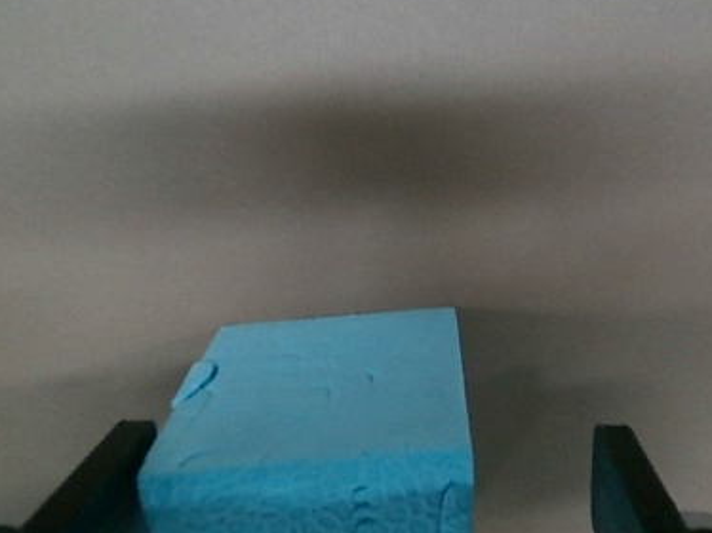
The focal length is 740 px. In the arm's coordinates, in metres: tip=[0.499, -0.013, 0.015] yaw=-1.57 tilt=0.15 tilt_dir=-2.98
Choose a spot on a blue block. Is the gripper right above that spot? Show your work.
Blue block: at (307, 476)
Where the gripper would land: (378, 441)
Error right in the picture ~ -0.010 m
Error up in the picture ~ 0.017 m (measured parallel to the ground, though from here the point appears below the landing spot)
Picture right, in the arm's axes = (cos(yaw), sin(yaw)) = (cos(-1.57), sin(-1.57)) = (0.001, -1.000)
Picture up, in the arm's axes = (-sin(yaw), cos(yaw)) = (1.000, 0.001)
Move = error right * picture right + error up * picture up = -0.010 * (0.001, -1.000) + 0.017 * (1.000, 0.001) = (0.017, 0.010) m
New position = tip + move = (0.499, -0.013) + (0.017, 0.010) = (0.516, -0.003) m
Distance to move = sqrt(0.017**2 + 0.010**2) = 0.01972 m
Lined up (within 0.02 m)? 0.01972 < 0.02, so yes
